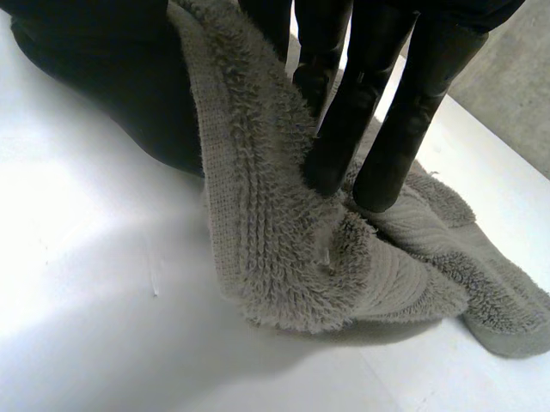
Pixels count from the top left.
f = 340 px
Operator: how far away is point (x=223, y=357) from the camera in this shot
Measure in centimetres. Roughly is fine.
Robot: Point (x=223, y=357) sits about 20 cm away.
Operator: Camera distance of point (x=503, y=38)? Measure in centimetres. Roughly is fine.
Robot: 53 cm from the camera.
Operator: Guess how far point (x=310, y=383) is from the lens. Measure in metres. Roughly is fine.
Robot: About 0.21 m.
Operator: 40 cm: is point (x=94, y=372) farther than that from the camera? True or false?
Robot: false
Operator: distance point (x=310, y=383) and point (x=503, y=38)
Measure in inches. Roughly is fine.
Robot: Approximately 24 in.
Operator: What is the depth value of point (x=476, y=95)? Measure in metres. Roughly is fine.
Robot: 0.58 m, roughly.
